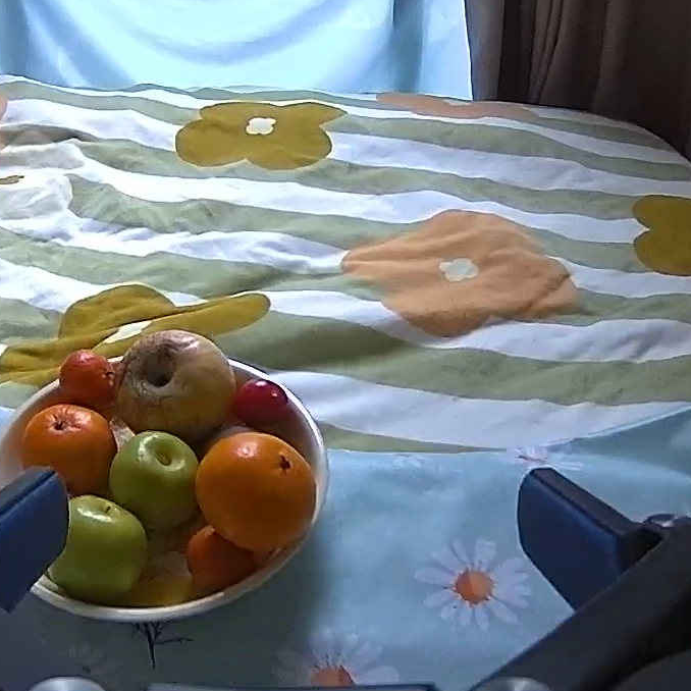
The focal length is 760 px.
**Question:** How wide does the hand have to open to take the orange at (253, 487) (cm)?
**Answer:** 6.1

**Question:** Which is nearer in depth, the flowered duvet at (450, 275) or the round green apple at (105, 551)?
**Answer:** round green apple

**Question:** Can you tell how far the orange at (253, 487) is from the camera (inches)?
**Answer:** 14.0

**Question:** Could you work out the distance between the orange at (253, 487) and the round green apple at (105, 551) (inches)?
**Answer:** 3.1

